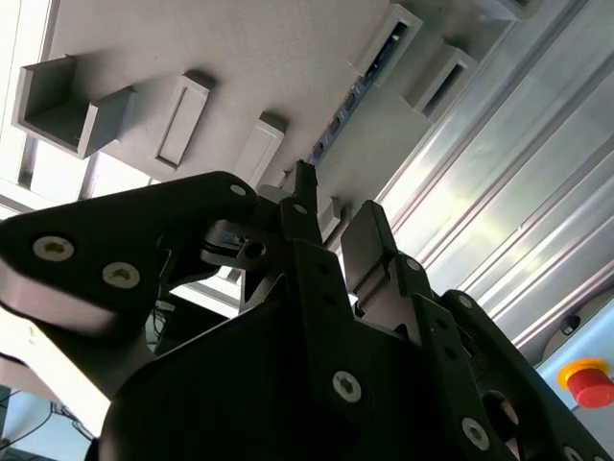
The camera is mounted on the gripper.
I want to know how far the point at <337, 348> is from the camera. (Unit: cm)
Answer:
7.3cm.
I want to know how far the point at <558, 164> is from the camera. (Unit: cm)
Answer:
24.1cm.
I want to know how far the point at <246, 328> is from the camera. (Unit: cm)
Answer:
7.6cm.
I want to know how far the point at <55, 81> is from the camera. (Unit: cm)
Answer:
20.2cm.
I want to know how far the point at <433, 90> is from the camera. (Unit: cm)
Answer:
19.2cm.
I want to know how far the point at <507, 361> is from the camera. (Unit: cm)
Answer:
10.3cm.
